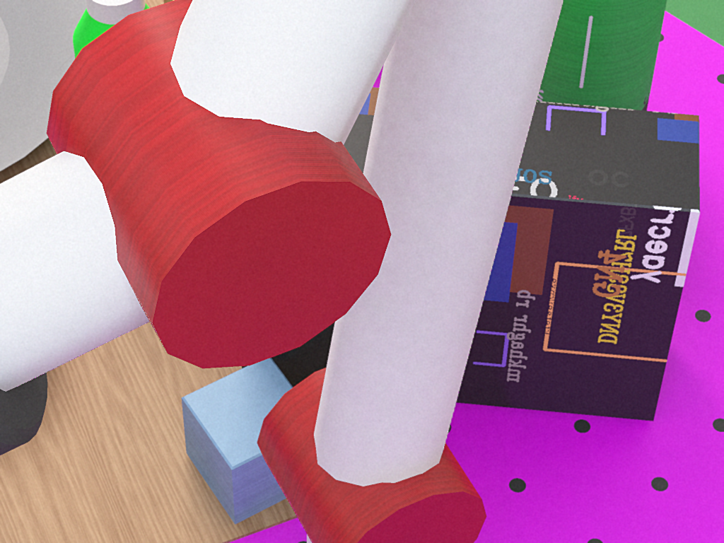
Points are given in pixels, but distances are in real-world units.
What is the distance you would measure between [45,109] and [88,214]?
640 millimetres

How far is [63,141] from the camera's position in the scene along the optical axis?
48.5 cm

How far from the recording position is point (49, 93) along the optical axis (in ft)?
3.621

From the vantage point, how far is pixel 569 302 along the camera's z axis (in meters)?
0.923

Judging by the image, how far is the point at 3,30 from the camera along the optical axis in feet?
3.771

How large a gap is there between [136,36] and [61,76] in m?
0.650

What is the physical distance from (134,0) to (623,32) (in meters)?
0.246

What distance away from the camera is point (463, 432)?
984 mm

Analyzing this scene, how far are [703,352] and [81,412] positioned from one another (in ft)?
1.030

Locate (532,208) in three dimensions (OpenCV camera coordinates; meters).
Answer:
(0.074, -0.027, 0.876)

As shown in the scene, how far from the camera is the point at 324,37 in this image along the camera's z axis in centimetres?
45.4

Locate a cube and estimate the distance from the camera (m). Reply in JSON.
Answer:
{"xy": [233, 437], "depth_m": 0.919}

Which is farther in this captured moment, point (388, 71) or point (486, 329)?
point (486, 329)

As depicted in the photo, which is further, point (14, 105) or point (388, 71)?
point (14, 105)

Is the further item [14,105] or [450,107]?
[14,105]

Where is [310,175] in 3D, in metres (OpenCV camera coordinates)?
(-0.012, -0.021, 0.449)

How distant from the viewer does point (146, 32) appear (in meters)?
0.475

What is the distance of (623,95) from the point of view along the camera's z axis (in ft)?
3.427
